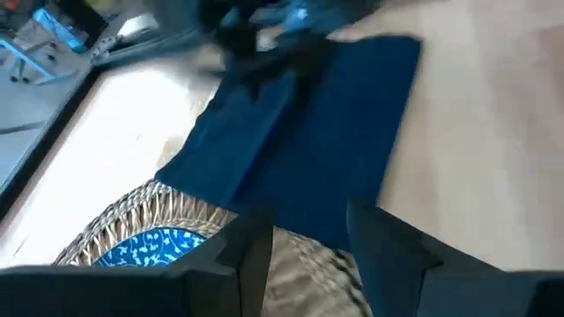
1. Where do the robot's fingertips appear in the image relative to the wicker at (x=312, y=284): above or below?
above
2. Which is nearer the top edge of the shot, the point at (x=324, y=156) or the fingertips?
the point at (x=324, y=156)
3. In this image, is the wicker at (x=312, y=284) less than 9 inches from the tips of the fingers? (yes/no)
yes
